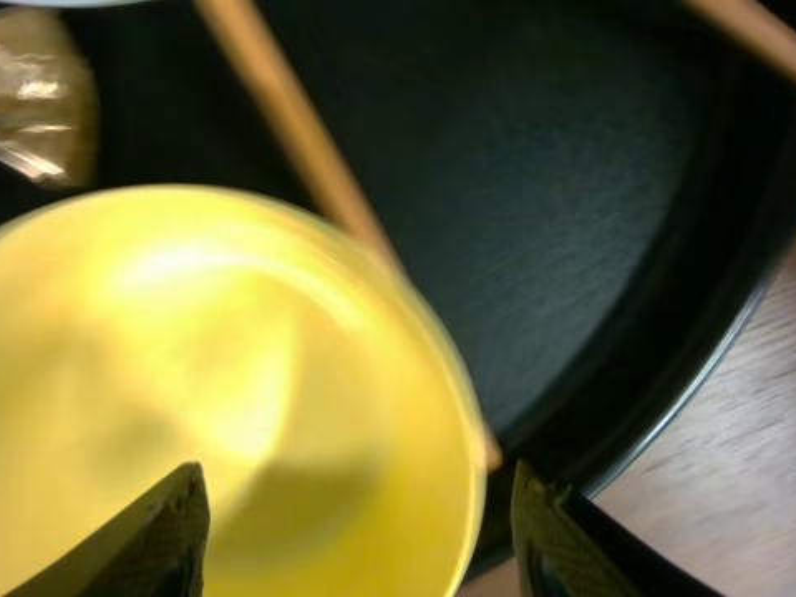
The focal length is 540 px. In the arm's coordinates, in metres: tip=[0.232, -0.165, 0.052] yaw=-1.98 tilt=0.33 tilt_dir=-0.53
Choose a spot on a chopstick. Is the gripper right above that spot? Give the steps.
Chopstick: pixel (236, 24)
Where the gripper would land: (353, 399)
Offset right in the image ≈ -0.026 m
Offset up in the image ≈ 0.089 m
Image right, in the arm's axes = (cos(yaw), sin(yaw)) = (cos(-1.98), sin(-1.98)) = (-0.398, -0.917)
Image up, in the arm's axes = (-sin(yaw), cos(yaw)) = (0.917, -0.398)
Move = offset right × image right + offset up × image up = -0.026 × (-0.398, -0.917) + 0.089 × (0.917, -0.398) = (0.092, -0.012) m
Target = tip + move = (0.232, -0.165) + (0.092, -0.012) = (0.324, -0.177) m
Distance to move = √(0.092² + (-0.012)²) = 0.093 m
Lined up (within 0.02 m)? 0.093 ≥ 0.02, so no
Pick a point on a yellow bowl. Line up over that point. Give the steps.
Yellow bowl: pixel (166, 325)
Where the gripper would land: (353, 399)
Offset right in the image ≈ -0.049 m
Offset up in the image ≈ 0.020 m
Image right, in the arm's axes = (cos(yaw), sin(yaw)) = (cos(-1.98), sin(-1.98)) = (-0.398, -0.917)
Image up, in the arm's axes = (-sin(yaw), cos(yaw)) = (0.917, -0.398)
Move = offset right × image right + offset up × image up = -0.049 × (-0.398, -0.917) + 0.020 × (0.917, -0.398) = (0.038, 0.037) m
Target = tip + move = (0.232, -0.165) + (0.038, 0.037) = (0.270, -0.128) m
Distance to move = √(0.038² + 0.037²) = 0.053 m
Lined up before the move (within 0.02 m)? 0.053 ≥ 0.02, so no
